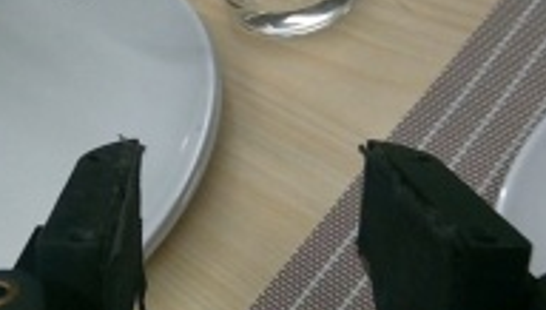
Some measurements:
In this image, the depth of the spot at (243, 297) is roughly 21.5 cm.
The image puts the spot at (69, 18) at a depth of 30.0 cm.
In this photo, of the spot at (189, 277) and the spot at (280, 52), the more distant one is the spot at (280, 52).
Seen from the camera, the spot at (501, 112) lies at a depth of 23.7 cm.
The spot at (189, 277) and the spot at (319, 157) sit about 6.7 cm from each other.
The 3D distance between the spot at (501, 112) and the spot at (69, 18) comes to 20.2 cm.
